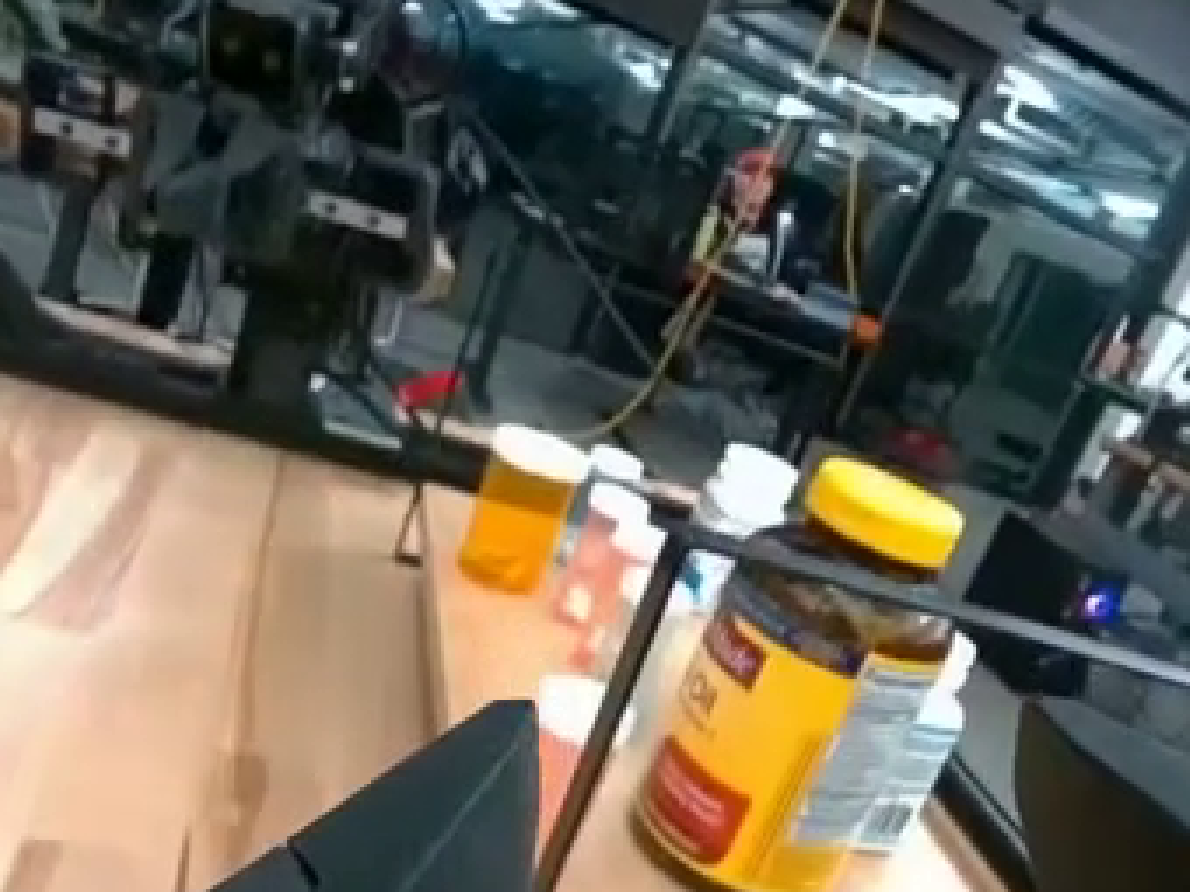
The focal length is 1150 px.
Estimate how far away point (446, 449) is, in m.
0.77
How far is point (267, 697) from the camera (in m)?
0.45
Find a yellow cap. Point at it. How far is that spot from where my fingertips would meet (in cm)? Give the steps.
Where the fingertips would meet: at (802, 771), depth ≈ 10.9 cm
Yellow cap: at (883, 515), depth ≈ 31.8 cm
Forward = object depth - fingertip depth = 31.8 - 10.9 = 20.9 cm
Right of the fingertips ≈ 4.3 cm
Down from the fingertips ≈ -3.5 cm
Straight-line distance = √(forward² + right² + down²) = √(20.9² + 4.3² + (-3.5)²) = 21.6 cm
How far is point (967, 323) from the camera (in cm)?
488.7
